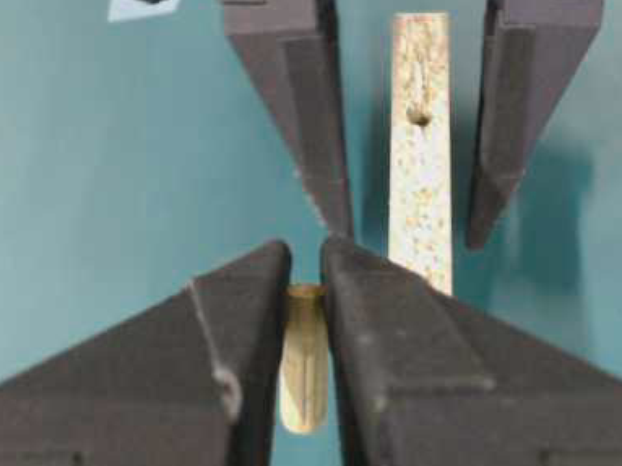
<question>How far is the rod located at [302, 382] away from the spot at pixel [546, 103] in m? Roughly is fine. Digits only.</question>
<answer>0.13</answer>
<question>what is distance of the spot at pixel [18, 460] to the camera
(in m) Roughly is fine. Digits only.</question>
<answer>0.08</answer>
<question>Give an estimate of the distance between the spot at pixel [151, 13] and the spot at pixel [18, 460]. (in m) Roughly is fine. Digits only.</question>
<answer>0.30</answer>
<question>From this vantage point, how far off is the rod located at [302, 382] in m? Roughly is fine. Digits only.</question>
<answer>0.14</answer>
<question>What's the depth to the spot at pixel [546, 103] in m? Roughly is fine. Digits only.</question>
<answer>0.25</answer>
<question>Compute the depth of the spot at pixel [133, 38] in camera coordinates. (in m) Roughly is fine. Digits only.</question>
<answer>0.36</answer>
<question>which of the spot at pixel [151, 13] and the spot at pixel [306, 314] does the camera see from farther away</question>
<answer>spot at pixel [151, 13]</answer>
